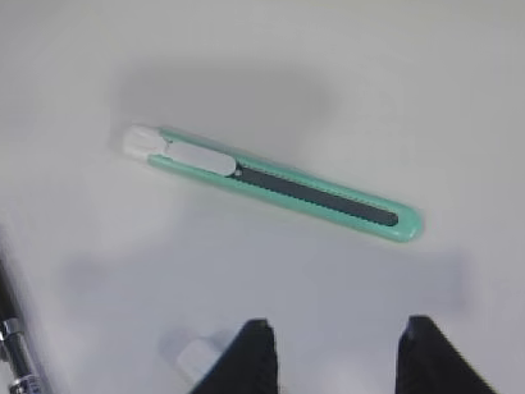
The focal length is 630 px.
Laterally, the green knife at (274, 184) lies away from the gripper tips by 2.2 cm left.
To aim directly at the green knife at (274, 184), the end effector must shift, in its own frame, down.
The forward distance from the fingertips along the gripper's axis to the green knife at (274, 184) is 14.3 cm.
